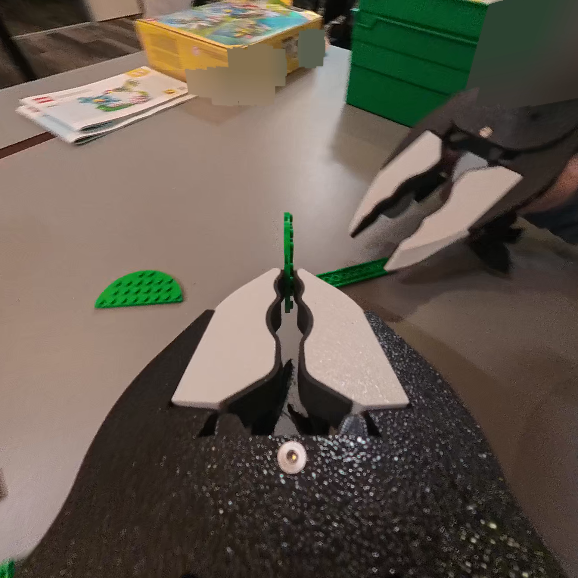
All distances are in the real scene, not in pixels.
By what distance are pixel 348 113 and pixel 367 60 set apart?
0.209 ft

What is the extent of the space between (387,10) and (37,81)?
0.516 meters

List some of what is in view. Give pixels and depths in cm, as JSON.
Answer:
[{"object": "half-round plate", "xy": [288, 247], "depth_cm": 12.3}]

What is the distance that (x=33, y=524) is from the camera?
12.3 centimetres

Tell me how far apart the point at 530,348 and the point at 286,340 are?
192 millimetres

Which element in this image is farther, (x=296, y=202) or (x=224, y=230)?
(x=296, y=202)

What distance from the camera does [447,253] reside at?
240 millimetres

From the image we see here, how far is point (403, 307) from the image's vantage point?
20.4 centimetres

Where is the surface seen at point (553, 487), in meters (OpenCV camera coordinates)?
(0.157, 0.118, 0.144)

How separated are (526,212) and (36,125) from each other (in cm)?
55.7

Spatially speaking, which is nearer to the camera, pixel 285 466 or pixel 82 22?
pixel 285 466

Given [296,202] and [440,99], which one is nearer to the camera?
[296,202]

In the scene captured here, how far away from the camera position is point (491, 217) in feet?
0.489

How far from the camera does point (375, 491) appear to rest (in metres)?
0.045

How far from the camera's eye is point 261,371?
72 millimetres

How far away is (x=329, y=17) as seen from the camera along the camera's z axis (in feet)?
5.325

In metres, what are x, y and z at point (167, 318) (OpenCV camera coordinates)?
(-0.093, 0.022, 0.187)

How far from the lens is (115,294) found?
191 mm
